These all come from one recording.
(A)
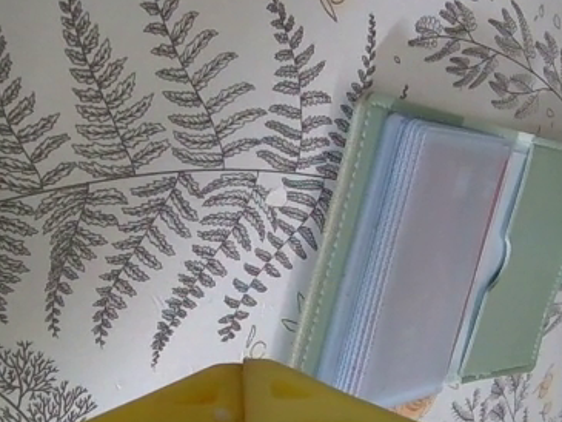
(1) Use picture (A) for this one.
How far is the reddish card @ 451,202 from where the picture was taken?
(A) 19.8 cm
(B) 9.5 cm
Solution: A
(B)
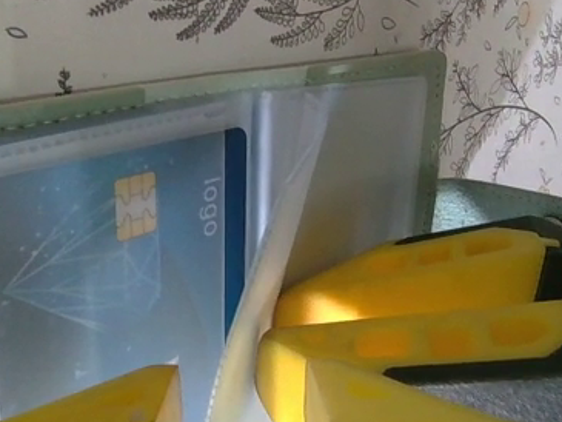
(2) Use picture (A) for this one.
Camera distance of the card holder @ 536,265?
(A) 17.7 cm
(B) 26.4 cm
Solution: B
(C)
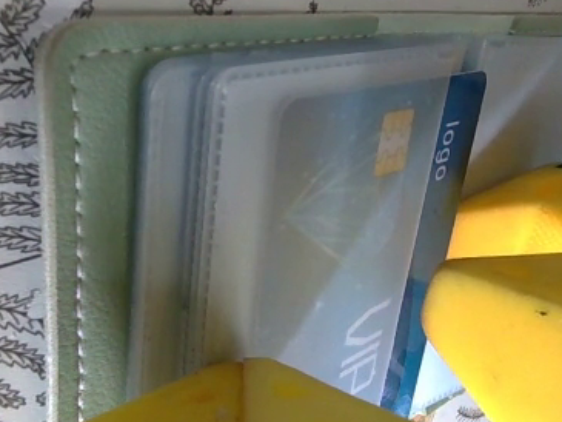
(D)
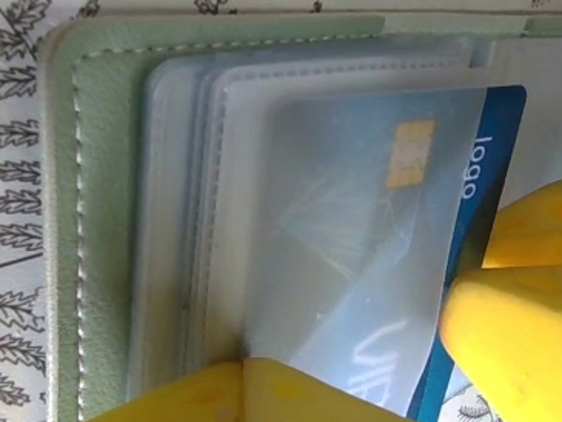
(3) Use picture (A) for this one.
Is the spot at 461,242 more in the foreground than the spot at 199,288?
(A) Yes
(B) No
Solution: B
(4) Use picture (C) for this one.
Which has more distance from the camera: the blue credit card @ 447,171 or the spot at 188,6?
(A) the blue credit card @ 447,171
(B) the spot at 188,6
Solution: A
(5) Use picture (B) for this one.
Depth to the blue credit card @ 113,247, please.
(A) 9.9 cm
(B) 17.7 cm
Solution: A
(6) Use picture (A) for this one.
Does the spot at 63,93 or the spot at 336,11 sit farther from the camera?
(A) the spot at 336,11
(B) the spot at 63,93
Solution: A
